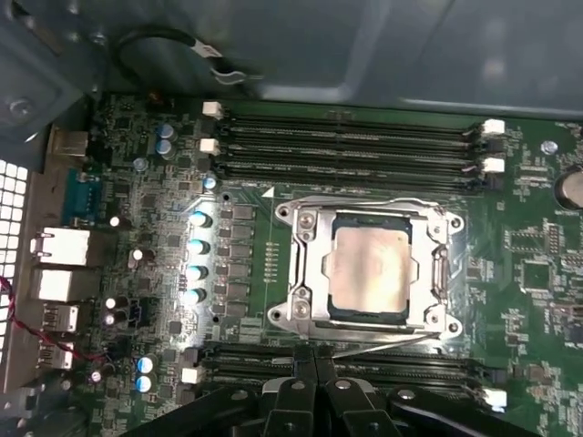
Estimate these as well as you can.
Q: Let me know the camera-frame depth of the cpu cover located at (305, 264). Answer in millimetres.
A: 190
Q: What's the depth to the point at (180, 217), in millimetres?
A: 198
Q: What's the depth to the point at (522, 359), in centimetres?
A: 18.9
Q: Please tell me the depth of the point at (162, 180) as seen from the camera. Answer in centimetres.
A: 20.0
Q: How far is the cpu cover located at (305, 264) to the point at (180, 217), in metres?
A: 0.073
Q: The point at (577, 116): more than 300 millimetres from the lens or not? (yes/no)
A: no
